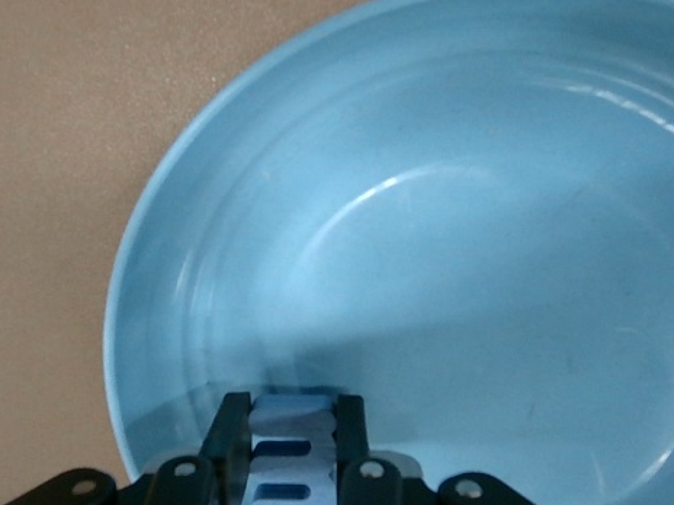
- please estimate depth for the point at (211, 141)
Options: 5.2 inches | 2.7 inches
- 5.2 inches
- If I drew a straight line from the blue plate at (510, 244) to the small blue letter at (292, 481), how long would it be?
Options: 1.6 inches | 6.8 inches | 3.3 inches
- 3.3 inches
- Tell me whether the point at (645, 41) is closer to the camera than the blue plate at (510, 244).
Options: No | Yes
- Yes
